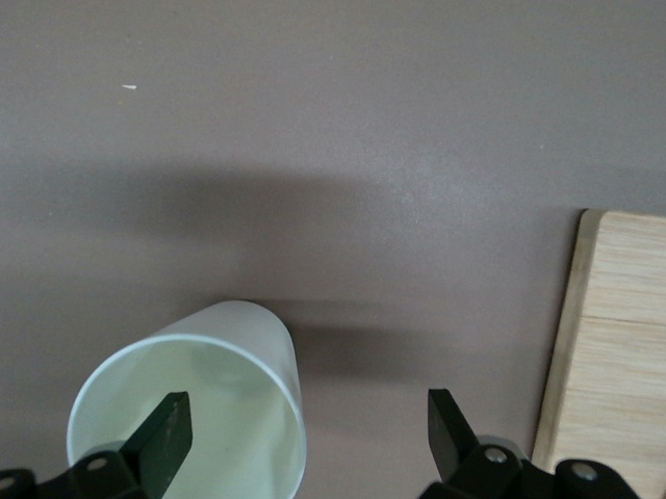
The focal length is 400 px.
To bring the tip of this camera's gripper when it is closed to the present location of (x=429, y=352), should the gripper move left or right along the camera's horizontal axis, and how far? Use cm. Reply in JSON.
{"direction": "right", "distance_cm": 5.9}

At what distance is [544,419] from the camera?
0.686 ft

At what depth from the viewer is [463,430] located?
0.385 ft

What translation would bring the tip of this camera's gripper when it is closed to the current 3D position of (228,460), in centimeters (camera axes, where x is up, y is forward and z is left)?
(-2.7, 0.2, 3.3)

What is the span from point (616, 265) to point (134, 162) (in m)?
0.235

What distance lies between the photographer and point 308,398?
8.32 inches

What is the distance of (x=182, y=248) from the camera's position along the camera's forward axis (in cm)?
19.9

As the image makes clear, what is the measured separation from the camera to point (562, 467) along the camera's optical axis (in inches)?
3.83

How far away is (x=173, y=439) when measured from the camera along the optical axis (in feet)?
0.436

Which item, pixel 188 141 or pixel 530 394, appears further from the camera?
pixel 530 394

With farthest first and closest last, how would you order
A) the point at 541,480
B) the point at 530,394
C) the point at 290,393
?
the point at 530,394 → the point at 290,393 → the point at 541,480

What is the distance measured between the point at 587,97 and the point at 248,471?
0.746 ft

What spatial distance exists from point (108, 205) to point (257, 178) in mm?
74

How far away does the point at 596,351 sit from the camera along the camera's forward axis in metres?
0.194

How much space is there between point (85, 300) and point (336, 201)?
136 mm

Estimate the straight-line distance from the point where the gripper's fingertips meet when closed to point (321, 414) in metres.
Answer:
0.055

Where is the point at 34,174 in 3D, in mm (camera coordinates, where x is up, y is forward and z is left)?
(37, 193, 146)

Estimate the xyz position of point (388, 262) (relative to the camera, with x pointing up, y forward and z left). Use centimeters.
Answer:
(-0.6, 20.2, -2.7)

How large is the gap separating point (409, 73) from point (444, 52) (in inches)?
0.76

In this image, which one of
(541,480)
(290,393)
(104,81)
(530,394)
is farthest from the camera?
(530,394)

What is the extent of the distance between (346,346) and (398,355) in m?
0.027

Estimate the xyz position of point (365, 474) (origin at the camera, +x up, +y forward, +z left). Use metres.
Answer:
(-0.121, 0.217, -0.016)

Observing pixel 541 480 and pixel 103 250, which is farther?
pixel 103 250

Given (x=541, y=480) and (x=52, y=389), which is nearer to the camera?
(x=541, y=480)

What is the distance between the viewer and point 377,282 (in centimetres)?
20.3

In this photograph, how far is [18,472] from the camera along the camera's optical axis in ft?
0.329

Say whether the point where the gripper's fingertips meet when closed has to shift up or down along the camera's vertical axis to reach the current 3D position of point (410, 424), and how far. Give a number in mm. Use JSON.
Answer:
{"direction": "down", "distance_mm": 33}
